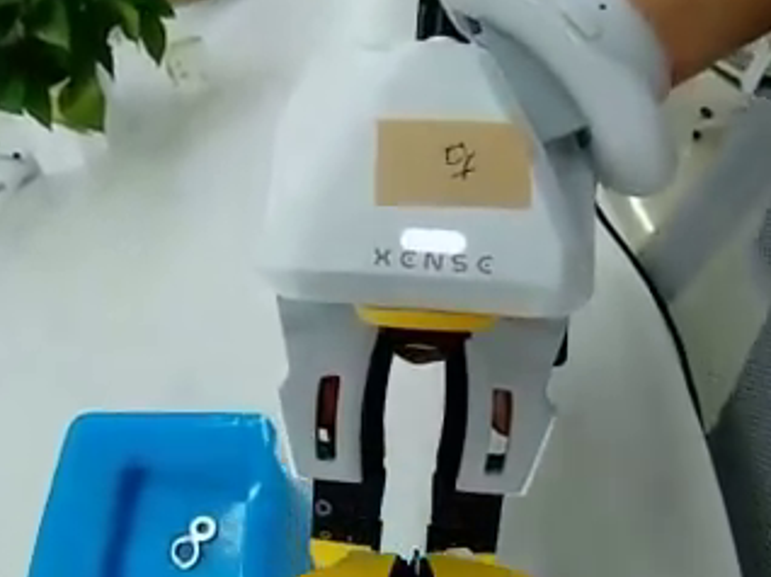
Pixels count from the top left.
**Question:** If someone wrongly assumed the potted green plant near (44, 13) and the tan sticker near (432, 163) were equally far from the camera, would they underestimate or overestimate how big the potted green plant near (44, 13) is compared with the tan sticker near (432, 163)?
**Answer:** underestimate

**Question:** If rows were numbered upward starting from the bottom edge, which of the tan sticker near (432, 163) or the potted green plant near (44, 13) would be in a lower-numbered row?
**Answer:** the tan sticker

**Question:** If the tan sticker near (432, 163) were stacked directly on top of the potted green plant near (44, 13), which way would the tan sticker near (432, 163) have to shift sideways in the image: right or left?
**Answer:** left

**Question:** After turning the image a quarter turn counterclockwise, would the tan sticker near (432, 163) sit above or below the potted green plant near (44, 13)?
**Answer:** above

